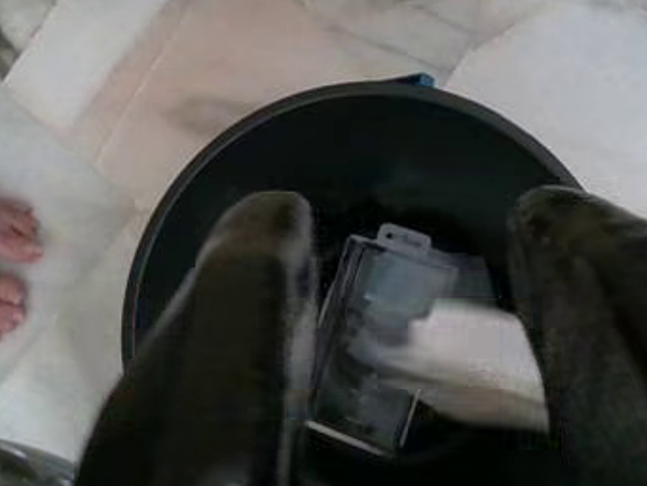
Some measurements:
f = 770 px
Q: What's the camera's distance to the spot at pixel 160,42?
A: roughly 83.8 centimeters
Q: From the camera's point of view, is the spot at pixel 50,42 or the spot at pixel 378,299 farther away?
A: the spot at pixel 50,42
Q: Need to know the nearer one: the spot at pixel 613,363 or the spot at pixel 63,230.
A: the spot at pixel 613,363
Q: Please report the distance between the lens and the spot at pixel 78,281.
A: roughly 80.6 centimeters
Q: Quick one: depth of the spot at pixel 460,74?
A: roughly 77.7 centimeters
